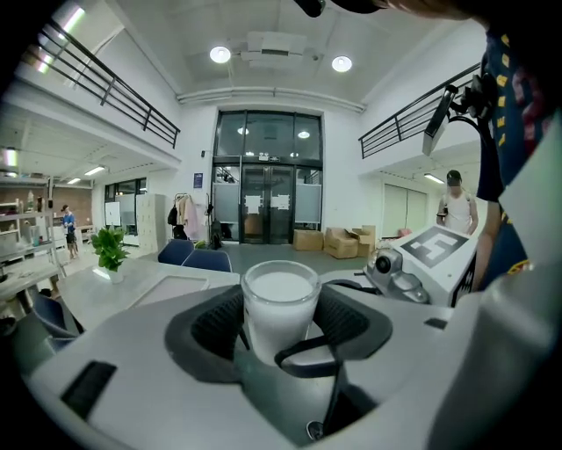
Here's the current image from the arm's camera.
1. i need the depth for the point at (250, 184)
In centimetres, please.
That's 400.5 centimetres.
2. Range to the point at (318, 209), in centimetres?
430.5 centimetres, roughly.
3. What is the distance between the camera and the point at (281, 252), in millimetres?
Roughly 3559 millimetres.
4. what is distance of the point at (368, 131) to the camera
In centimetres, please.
Looks like 342.6 centimetres.
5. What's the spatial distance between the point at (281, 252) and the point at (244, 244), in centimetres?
I'd say 129.2 centimetres.
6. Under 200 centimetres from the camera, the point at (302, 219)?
Nope
